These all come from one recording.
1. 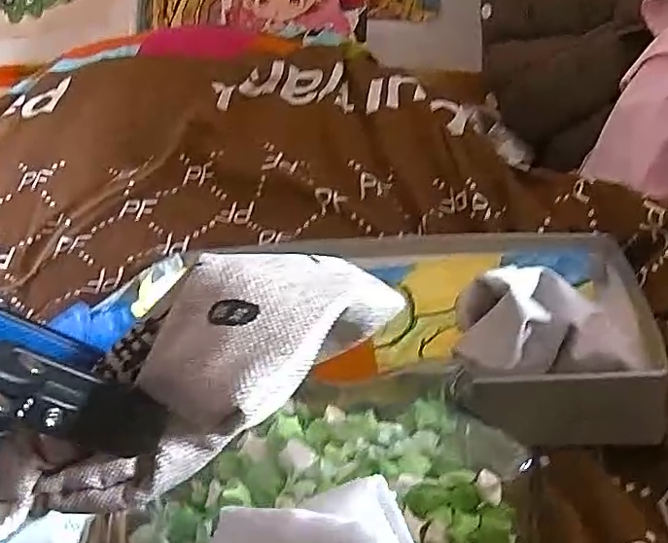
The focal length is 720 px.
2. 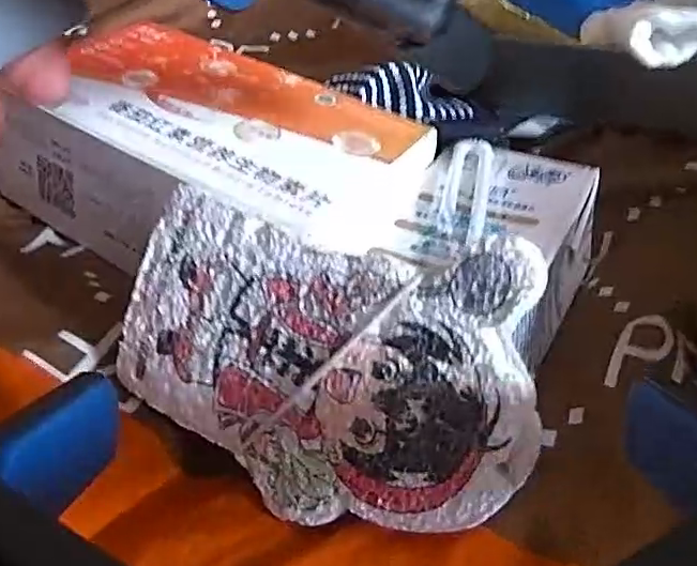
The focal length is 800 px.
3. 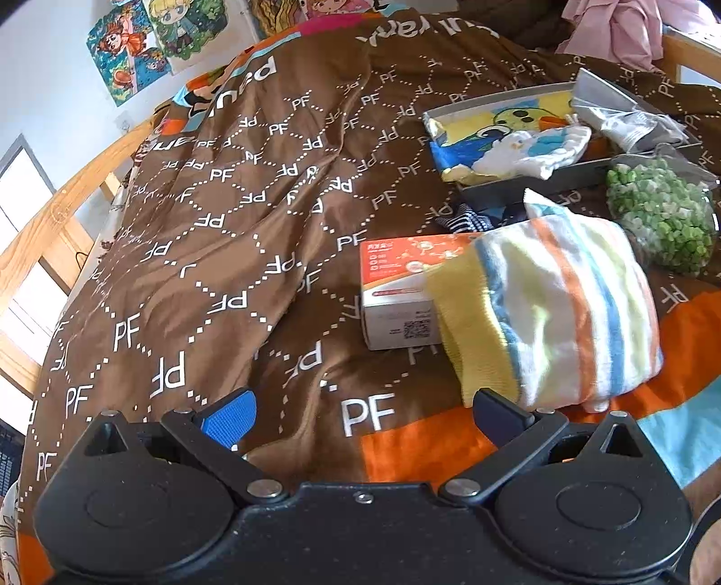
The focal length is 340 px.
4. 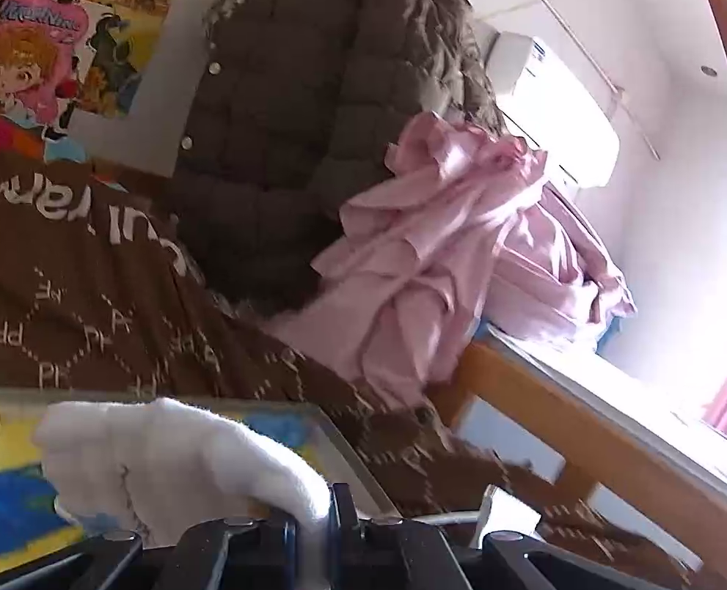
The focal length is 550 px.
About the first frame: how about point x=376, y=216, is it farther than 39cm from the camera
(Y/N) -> Y
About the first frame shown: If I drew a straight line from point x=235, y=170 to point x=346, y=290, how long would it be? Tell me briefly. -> Around 55.9cm.
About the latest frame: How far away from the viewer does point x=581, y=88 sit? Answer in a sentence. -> I'd say 182.6cm.
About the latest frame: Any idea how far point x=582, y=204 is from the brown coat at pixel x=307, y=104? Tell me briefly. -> Estimated: 194.0cm.
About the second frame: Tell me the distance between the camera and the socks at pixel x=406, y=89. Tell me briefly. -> Roughly 27.8cm from the viewpoint.
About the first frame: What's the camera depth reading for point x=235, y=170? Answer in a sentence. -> The depth is 71.9cm.
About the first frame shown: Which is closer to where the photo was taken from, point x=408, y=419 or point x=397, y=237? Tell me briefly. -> Point x=408, y=419, by the look of it.
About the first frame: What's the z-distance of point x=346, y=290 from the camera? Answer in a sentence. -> Point x=346, y=290 sits about 17.9cm away.
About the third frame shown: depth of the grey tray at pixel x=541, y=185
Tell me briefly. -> Looks like 30.0cm.
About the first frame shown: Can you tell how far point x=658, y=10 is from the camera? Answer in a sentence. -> The depth is 63.2cm.
